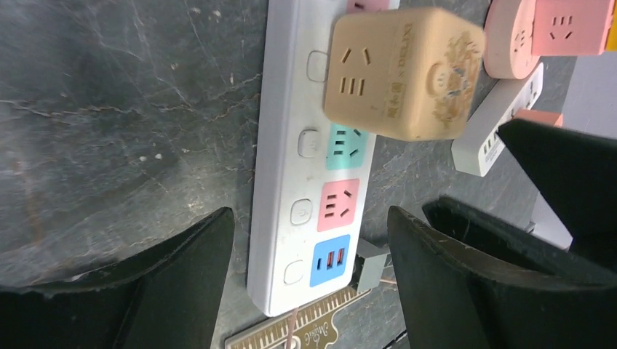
**Question:** If objects were handed over in order from the top of the image to the bottom, which of the pink adapter at [511, 62] or the white power strip at [479, 145] would be handed over last?
**Answer:** the white power strip

**Question:** If the picture were flipped upside down, would the pink adapter at [511, 62] be below the white power strip at [479, 145]?
**Answer:** yes

**Question:** If the two vertical halves of the frame changed places, would the white power strip at [479, 145] be found to the left of the centre line?
**Answer:** yes

